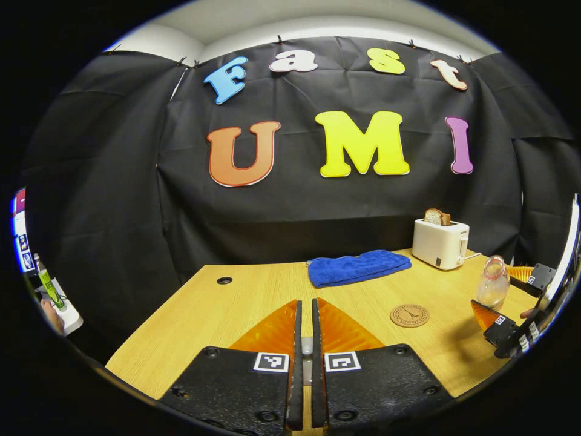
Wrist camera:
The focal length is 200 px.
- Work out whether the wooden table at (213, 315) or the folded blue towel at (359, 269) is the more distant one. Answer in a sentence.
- The folded blue towel is further away.
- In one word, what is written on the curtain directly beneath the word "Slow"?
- Fast (the upper word is "Fast", not "Slow")
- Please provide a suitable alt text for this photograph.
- A fisheye view shows a robotic gripper over a wooden table with household items, in front of a black curtain decorated with colourful letters.
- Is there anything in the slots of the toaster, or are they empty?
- The toaster is holding bread, which protrudes from the top.
